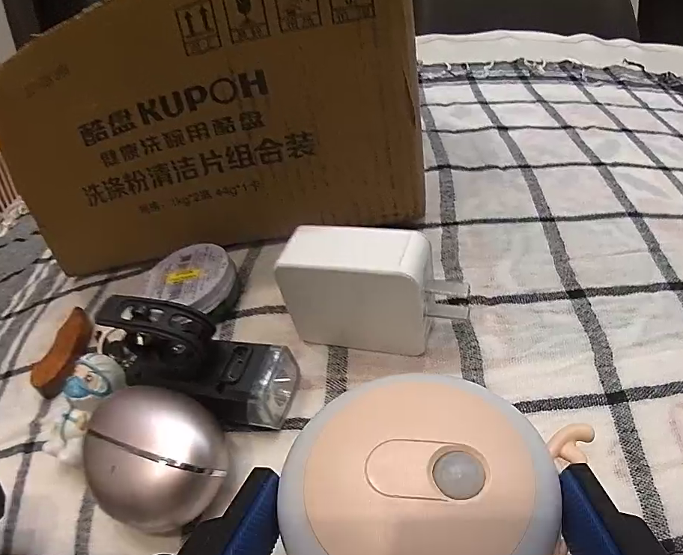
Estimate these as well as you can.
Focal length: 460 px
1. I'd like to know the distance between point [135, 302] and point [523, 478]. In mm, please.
142
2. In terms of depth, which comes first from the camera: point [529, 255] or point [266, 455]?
point [266, 455]
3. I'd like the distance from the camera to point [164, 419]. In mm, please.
141
